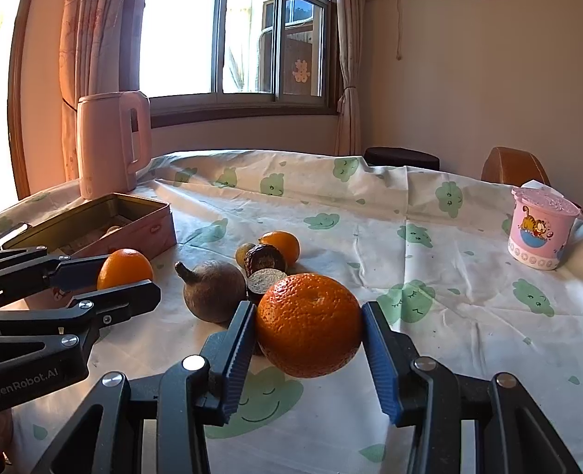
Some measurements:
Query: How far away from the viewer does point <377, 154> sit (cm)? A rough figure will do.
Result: 199
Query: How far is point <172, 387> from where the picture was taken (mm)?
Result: 65
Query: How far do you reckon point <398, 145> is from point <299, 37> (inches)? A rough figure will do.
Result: 51
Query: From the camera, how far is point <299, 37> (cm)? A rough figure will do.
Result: 186
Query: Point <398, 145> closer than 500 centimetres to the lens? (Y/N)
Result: Y.
